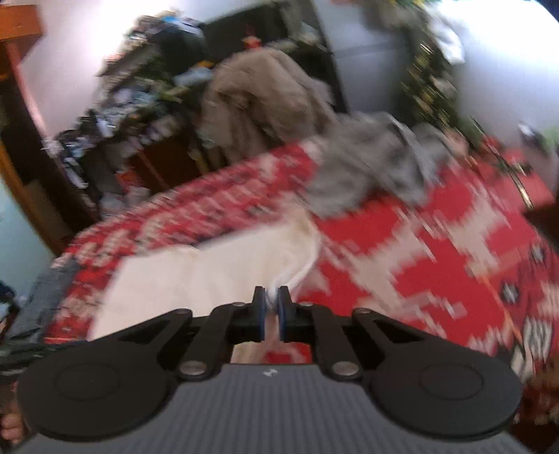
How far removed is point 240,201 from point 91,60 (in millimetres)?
2354

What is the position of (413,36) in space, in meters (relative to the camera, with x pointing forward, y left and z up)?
(1.010, -0.834, 1.118)

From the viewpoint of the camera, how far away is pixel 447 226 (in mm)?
234

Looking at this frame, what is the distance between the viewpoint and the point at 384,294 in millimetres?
210

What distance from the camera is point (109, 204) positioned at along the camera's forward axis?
198.6 cm

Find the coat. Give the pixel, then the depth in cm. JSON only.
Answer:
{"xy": [265, 105], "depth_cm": 98.8}

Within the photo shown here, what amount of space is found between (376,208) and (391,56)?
4.844 ft

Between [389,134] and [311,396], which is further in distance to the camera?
[389,134]

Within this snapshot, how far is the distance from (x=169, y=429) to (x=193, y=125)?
1709mm

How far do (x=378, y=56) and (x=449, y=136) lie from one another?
671mm

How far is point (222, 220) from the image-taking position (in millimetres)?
415

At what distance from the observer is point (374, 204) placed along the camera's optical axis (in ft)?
1.016

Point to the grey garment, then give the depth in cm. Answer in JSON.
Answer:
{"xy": [370, 168], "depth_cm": 31.3}

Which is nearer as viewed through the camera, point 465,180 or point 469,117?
point 465,180

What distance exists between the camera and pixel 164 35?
48.93 inches

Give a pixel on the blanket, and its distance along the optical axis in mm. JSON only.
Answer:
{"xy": [436, 251], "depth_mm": 219}

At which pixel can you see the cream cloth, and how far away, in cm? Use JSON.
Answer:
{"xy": [195, 279], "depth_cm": 28.8}

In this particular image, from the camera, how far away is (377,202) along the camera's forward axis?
1.017ft

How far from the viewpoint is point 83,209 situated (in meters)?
1.867

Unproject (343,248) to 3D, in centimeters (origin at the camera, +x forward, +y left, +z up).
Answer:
(27.3, -8.0, -2.2)

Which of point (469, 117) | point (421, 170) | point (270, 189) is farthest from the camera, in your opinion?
point (469, 117)
